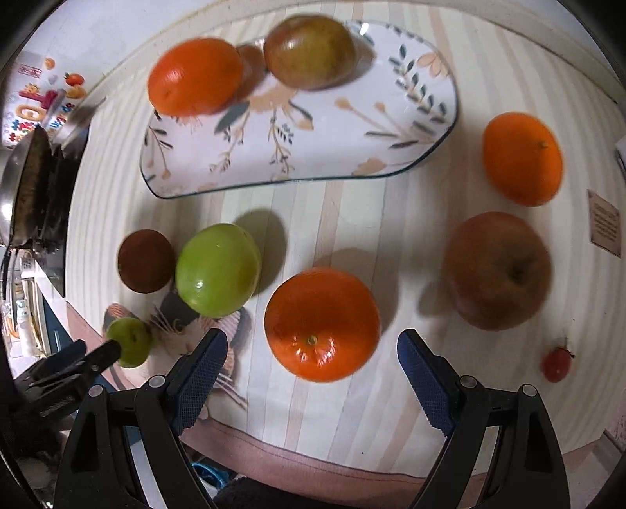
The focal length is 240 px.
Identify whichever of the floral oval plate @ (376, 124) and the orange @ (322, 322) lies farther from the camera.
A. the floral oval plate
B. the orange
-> A
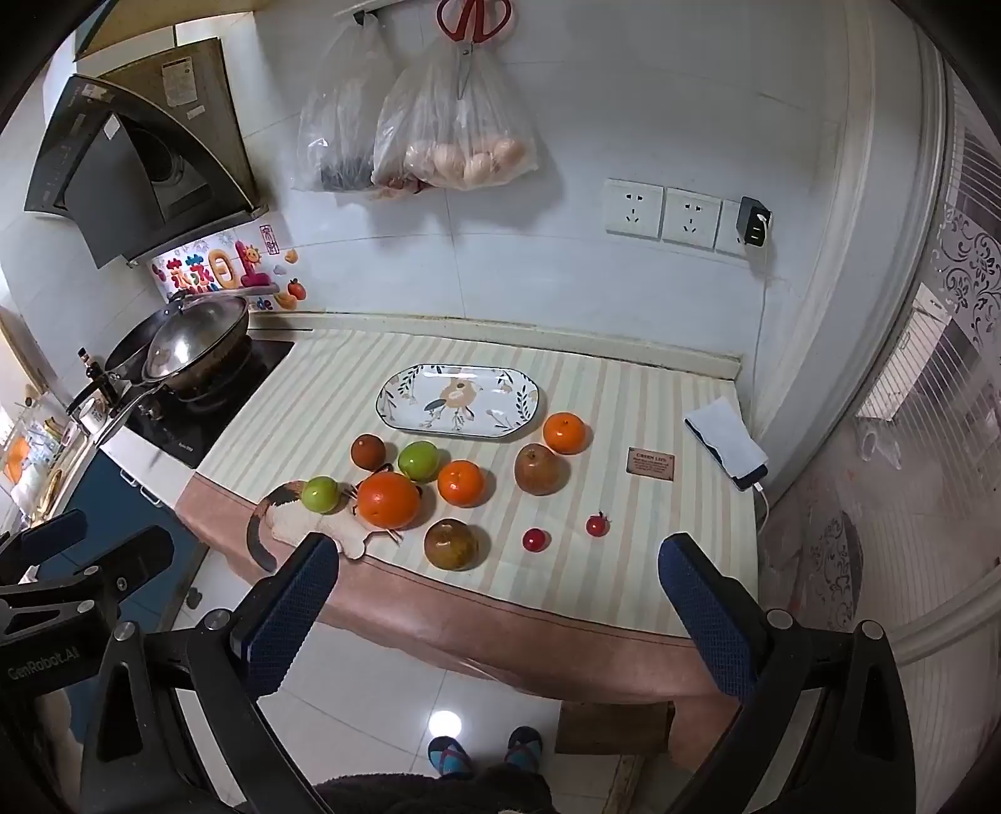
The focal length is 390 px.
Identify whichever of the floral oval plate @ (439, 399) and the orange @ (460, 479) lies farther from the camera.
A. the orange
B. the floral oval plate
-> B
